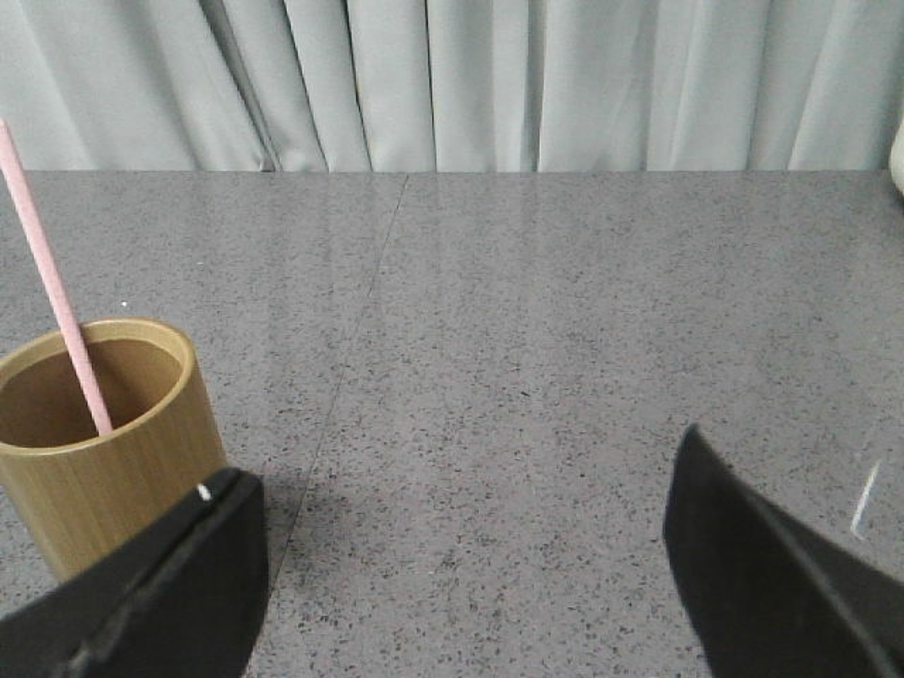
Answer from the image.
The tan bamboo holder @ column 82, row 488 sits 0.19 metres from the gripper's fingertips.
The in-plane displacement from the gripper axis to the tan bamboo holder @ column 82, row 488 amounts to 0.13 metres to the left and 0.07 metres down.
